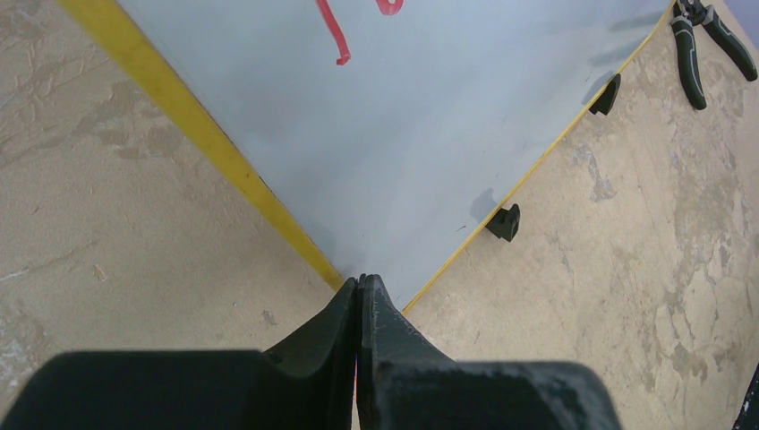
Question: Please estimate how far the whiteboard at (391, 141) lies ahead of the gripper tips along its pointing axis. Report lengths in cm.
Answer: 1.7 cm

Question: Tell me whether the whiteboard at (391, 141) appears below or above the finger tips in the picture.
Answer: above

